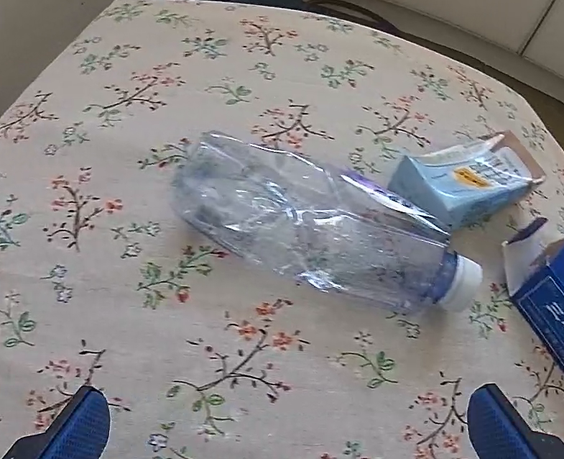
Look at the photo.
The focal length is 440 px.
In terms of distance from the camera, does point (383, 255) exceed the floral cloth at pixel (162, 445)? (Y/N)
Y.
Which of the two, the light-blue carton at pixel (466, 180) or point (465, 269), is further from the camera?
The light-blue carton at pixel (466, 180).
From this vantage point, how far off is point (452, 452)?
21.0 cm.
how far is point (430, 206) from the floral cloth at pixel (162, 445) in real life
20.2 cm.
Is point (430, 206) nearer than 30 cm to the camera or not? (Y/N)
Y.
